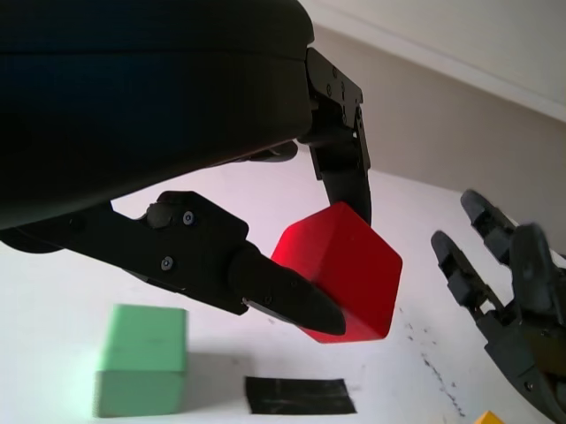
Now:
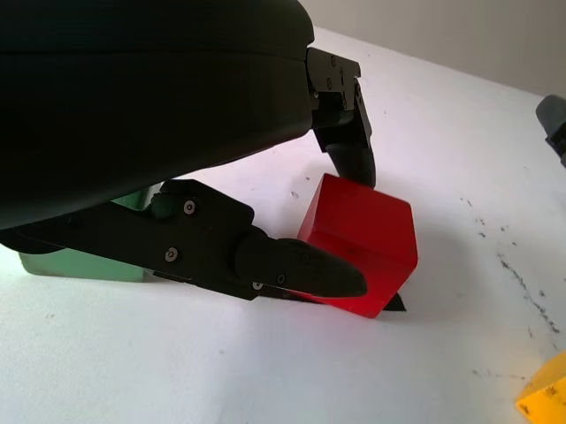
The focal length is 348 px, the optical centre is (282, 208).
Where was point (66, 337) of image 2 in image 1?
out of view
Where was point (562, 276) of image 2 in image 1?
[469, 368]
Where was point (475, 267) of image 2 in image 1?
[404, 367]
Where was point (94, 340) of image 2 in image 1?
out of view
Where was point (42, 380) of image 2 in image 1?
out of view
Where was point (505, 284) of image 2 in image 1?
[426, 380]
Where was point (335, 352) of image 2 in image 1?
out of view
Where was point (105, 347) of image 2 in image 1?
out of view
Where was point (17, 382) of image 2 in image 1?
out of view
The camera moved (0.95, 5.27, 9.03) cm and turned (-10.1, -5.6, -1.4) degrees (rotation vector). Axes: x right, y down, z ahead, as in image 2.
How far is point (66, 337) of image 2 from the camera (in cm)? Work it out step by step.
Same point in image 1: out of view, so can't triangulate
Estimated depth ≈ 12.1 cm
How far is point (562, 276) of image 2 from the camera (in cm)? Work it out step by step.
Same point in image 1: (469, 368)
Lens distortion: small
Corrected for the turn = (469, 368) rotated by (10.1, 5.6, 1.4) degrees = (498, 310)
Parallax in x = 498 - 562 = -64 px
Pixels from centre = 498 - 282 = 216 px
Depth = (focal length × move right - pixels from centre × move ahead) / parallax = (348 × 0.95 - 216 × 9.03) / (-64) = (330.6 - 1950.48) / (-64) = -1619.88 / (-64) = 25.3 cm
